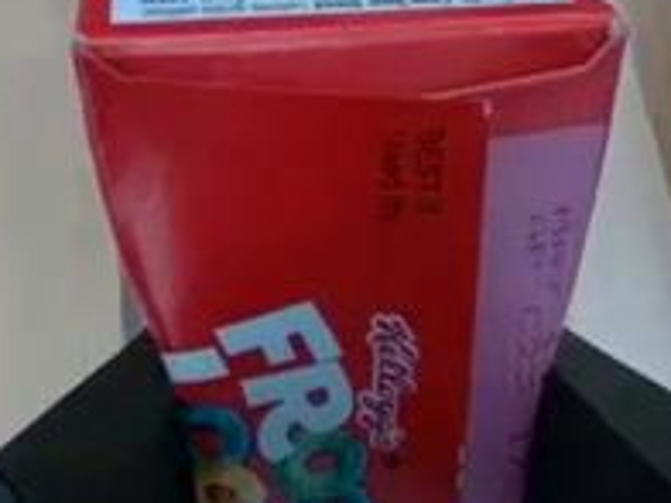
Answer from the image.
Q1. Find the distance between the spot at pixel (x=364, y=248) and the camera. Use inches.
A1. About 3 in from the camera.

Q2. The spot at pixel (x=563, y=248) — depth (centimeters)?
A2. About 9 cm.

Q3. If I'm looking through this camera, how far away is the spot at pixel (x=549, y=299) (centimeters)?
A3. I'd say 9 cm.

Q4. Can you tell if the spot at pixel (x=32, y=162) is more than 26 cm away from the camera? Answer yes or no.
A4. Yes

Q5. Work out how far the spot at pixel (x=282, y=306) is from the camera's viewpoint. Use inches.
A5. 3 in or so.

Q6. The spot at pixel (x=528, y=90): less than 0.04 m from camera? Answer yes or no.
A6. No

